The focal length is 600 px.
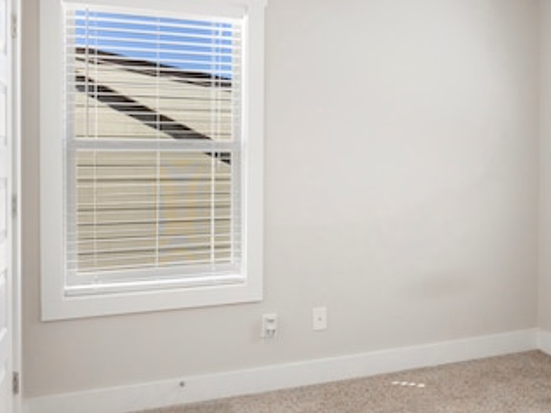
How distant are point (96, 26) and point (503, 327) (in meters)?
3.10

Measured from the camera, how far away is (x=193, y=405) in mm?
3316

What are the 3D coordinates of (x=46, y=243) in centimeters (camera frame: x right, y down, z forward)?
(-111, 18, 314)

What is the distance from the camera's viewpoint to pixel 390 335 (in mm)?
3698

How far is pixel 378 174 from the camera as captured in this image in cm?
361

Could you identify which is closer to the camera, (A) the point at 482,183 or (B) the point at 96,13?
(B) the point at 96,13

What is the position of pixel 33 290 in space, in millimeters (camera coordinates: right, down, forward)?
(-1161, 403, 3145)

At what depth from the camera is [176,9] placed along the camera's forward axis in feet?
10.6

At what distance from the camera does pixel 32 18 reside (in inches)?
120

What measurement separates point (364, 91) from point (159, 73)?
1.18 meters

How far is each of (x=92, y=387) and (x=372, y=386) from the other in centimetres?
150

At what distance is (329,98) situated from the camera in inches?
137

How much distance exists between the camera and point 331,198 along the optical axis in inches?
139

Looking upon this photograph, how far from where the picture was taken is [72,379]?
3.21 m

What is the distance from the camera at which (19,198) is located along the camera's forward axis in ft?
9.39

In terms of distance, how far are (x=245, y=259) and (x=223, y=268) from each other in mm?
143

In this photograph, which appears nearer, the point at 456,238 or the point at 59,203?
the point at 59,203

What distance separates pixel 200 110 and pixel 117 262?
3.02 ft

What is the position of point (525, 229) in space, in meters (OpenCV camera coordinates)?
(1.72, 0.16, 3.94)

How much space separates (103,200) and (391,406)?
1854 millimetres
